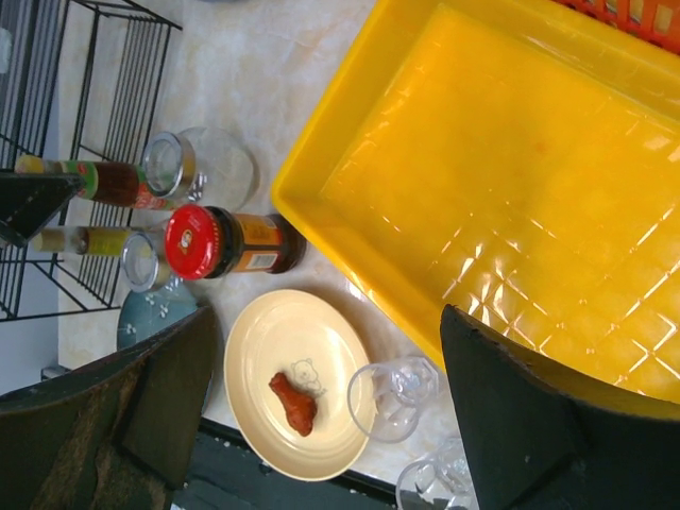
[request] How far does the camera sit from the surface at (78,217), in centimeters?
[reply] 70.7 cm.
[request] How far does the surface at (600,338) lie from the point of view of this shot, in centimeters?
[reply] 31.0 cm.
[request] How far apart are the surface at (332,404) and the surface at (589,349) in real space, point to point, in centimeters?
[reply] 24.7 cm.
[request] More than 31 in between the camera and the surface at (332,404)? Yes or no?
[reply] No.
